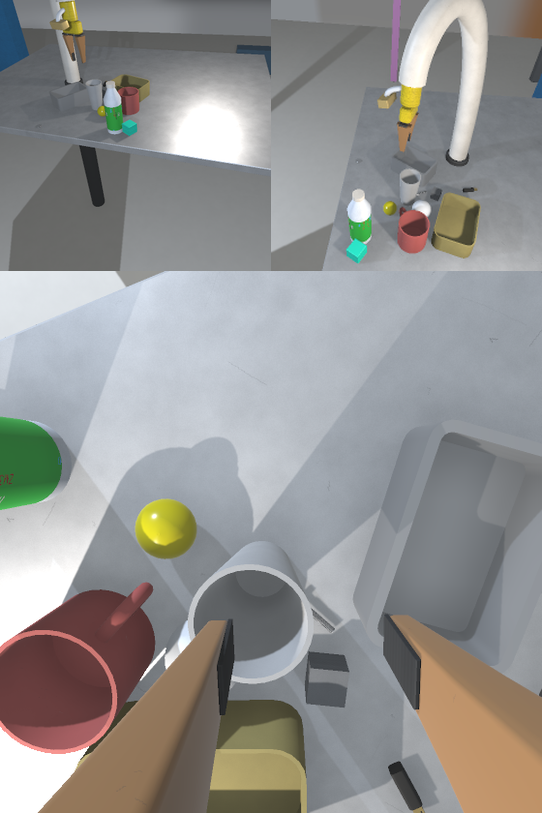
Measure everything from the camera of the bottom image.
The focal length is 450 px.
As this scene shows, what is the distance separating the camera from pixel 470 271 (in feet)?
0.994

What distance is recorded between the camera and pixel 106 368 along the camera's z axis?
1.057 feet

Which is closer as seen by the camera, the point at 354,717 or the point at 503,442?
the point at 503,442

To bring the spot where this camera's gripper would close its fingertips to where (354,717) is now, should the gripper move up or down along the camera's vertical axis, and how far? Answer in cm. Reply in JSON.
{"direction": "down", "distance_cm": 11.4}

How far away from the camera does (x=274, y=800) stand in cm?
38.1

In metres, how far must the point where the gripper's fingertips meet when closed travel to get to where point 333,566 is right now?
0.210

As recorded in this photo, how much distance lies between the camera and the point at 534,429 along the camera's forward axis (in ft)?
1.052

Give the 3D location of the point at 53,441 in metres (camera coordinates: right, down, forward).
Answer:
(-0.152, -0.070, 0.317)

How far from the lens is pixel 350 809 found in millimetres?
384

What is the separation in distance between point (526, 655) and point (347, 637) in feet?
0.461

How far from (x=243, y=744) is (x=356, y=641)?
11.4 cm

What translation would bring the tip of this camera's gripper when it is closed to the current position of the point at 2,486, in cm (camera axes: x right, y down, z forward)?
(-16.4, -6.0, 12.0)

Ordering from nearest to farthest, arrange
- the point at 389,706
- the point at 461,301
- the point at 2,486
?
1. the point at 2,486
2. the point at 461,301
3. the point at 389,706

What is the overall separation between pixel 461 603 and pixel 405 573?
0.050 metres

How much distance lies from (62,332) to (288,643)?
265mm

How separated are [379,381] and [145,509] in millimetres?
185

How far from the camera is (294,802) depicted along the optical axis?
38.1cm

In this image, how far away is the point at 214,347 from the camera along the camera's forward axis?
0.317 metres

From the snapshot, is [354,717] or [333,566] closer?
[333,566]

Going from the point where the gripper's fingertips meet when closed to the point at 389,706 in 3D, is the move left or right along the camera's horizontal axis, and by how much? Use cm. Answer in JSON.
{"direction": "right", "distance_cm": 8.4}

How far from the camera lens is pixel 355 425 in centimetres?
32.4

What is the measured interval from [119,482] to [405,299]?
238 millimetres

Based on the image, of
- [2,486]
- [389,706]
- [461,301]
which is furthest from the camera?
[389,706]

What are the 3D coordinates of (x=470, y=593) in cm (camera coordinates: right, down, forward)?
(15.1, 3.9, 34.2)

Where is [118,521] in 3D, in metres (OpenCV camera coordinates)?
(-0.115, -0.015, 0.343)

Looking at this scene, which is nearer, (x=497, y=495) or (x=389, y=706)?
(x=497, y=495)

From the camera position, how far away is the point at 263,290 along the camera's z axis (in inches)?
12.17
